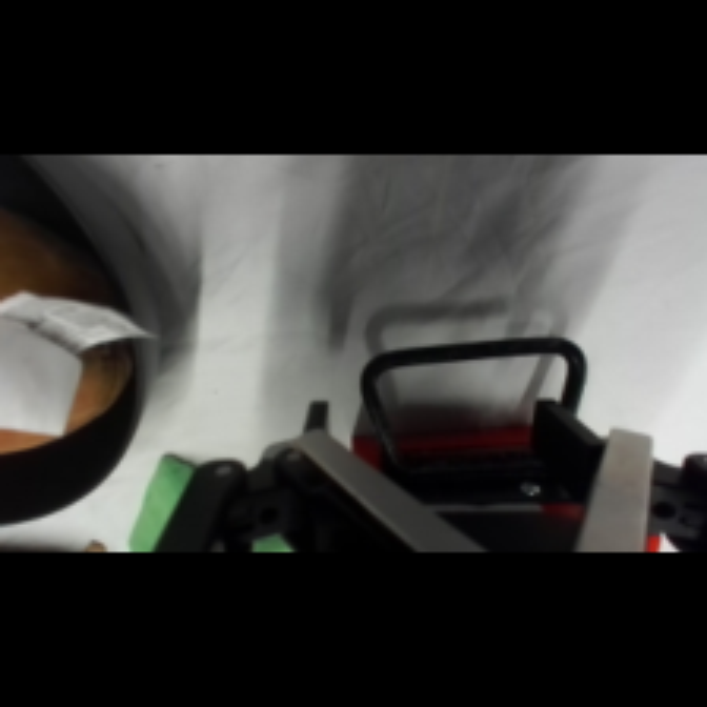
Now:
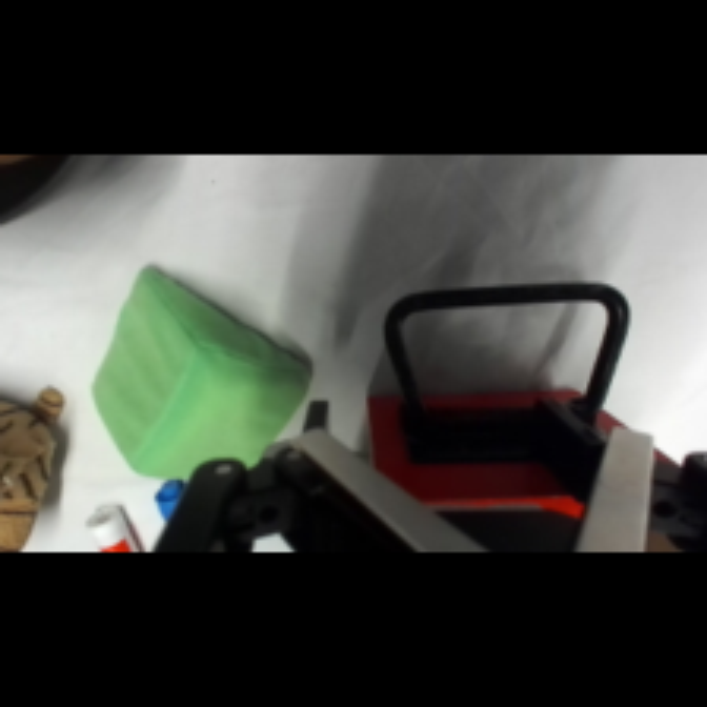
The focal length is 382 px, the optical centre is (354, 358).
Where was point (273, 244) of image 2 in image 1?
[269, 432]
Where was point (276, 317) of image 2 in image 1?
hidden
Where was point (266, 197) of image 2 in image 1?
[261, 400]
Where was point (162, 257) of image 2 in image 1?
[178, 447]
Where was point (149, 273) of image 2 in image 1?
[169, 464]
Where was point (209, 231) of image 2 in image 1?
[216, 427]
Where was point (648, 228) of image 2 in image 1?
[593, 398]
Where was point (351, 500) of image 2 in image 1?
on the gripper
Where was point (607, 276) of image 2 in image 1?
hidden
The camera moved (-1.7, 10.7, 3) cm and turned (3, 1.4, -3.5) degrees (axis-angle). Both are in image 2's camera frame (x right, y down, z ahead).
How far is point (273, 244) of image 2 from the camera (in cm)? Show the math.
In image 1: (269, 432)
Lens distortion: small
Without the rotation = (269, 432) rotated by (-3, -1.4, 3.5) degrees = (253, 448)
Disparity in y = 448 − 244 = 204 px
Pixels from centre = 448 − 358 = 90 px
Depth = (focal length × move down − pixels from centre × move ahead) / disparity = (382 × 10.7 − 90 × 3) / 204 = (4087.4 − 270) / 204 = 3817.4 / 204 = 18.7 cm
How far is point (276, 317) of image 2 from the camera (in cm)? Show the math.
In image 1: hidden, so can't triangulate
Estimated depth ≈ 20.0 cm
